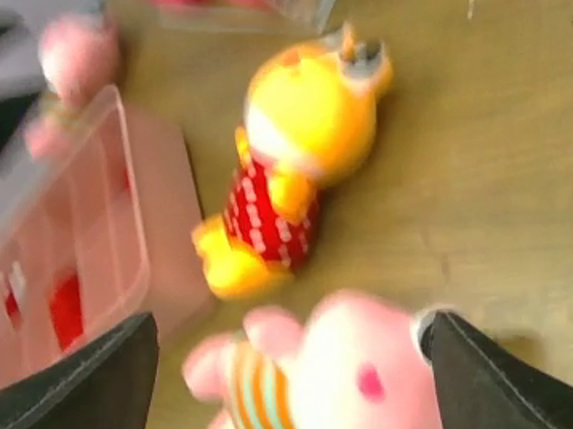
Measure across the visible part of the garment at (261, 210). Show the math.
Physical size ≈ 7.1 cm
Edges: (233, 191), (311, 243)
Size in pixels = √((311 - 233)² + (243 - 191)²) = 94 px
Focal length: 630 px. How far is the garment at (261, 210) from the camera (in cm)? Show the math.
Depth = focal length · physical size / size in pixels = 630 · 7.1 / 94 = 47.6 cm
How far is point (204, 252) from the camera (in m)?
0.50
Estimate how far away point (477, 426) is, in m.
0.10
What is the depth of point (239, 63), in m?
0.64
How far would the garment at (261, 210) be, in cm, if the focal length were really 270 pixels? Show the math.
Depth = focal length · physical size / size in pixels = 270 · 7.1 / 94 = 20.4 cm
